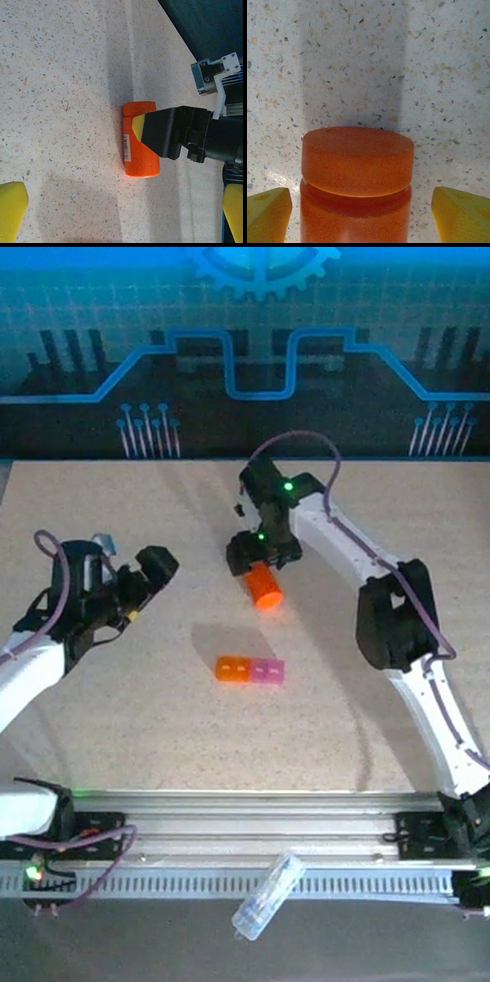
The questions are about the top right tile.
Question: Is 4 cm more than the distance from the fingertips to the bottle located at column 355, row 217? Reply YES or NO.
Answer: YES

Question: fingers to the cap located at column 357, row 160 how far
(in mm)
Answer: Approx. 33 mm

